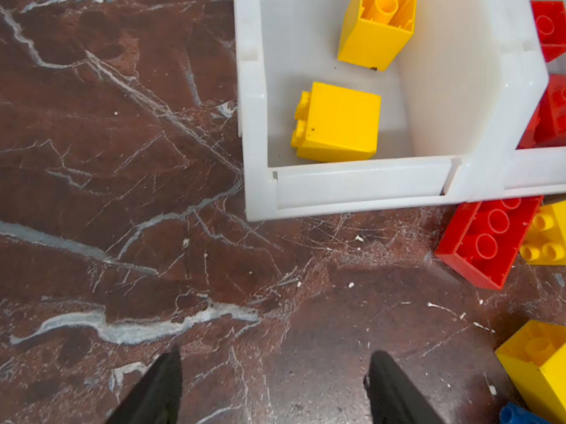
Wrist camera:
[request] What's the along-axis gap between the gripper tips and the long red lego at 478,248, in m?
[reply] 0.094 meters
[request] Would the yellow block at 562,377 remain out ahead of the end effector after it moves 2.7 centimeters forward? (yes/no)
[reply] Yes
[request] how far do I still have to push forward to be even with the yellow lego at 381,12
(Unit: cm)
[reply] 14.1 centimeters
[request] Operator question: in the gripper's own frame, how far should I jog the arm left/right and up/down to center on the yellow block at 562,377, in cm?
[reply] Right 14.3 centimeters, down 7.0 centimeters
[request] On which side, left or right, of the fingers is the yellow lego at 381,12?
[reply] Right
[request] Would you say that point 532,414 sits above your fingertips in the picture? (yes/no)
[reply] No
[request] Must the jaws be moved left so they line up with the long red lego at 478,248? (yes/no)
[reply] No
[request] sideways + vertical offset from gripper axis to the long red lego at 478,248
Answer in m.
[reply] Right 0.118 meters, down 0.033 meters
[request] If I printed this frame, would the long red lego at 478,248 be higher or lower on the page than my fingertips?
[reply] Higher
